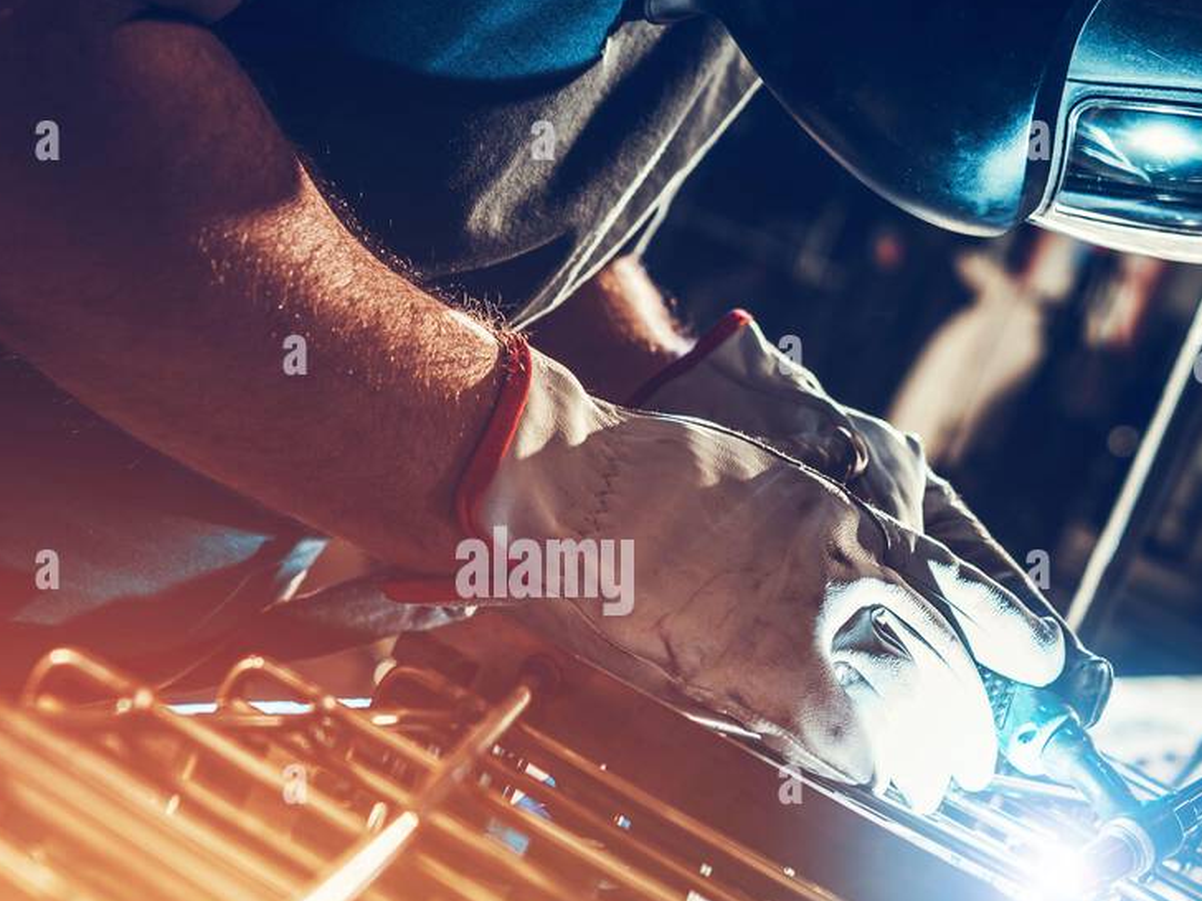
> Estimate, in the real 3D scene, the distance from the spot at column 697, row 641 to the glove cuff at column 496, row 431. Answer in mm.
98mm
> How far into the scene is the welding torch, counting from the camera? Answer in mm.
549mm
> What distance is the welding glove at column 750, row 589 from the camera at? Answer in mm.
534mm
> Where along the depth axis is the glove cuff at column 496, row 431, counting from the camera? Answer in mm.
512mm
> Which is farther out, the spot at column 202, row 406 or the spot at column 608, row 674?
The spot at column 608, row 674
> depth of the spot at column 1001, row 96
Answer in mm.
496mm
